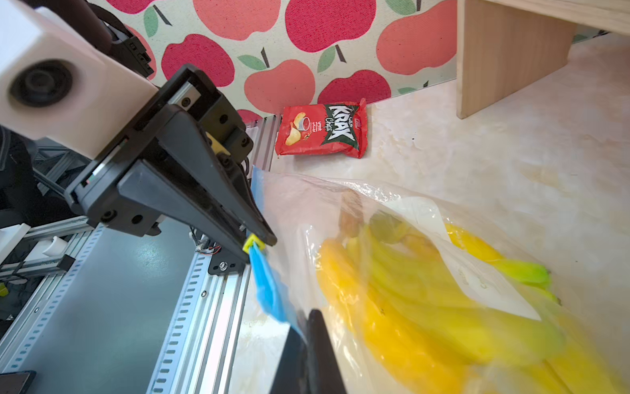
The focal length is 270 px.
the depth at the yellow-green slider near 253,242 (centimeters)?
approx. 12.8 cm

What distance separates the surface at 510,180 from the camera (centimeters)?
approx. 39.4 cm

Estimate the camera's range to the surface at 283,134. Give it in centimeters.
approx. 57.0 cm

